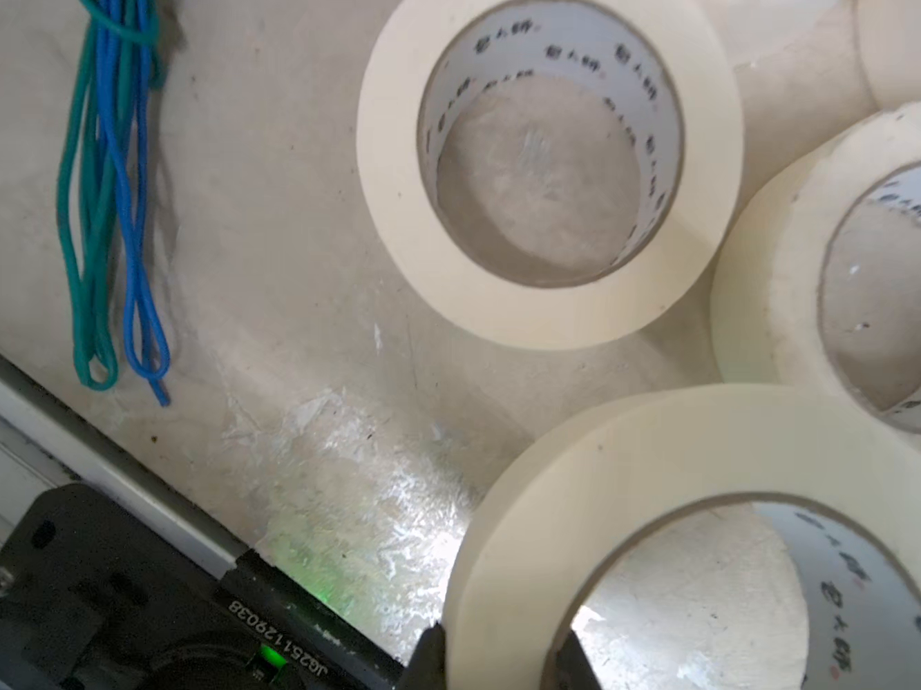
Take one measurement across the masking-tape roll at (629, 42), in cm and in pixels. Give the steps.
Actual size: about 11.4 cm
Opposite edges: (358, 167), (740, 167)
Apparent size = 740 - 358 = 382 px
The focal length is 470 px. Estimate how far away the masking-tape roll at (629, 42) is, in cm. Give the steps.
Depth = focal length * actual size / apparent size = 470 * 11.4 / 382 = 14.0 cm
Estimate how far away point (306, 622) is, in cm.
18.1
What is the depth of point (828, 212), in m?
0.141
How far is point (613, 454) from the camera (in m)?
0.081
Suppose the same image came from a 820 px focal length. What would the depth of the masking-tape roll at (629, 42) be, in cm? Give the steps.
Depth = focal length * actual size / apparent size = 820 * 11.4 / 382 = 24.5 cm
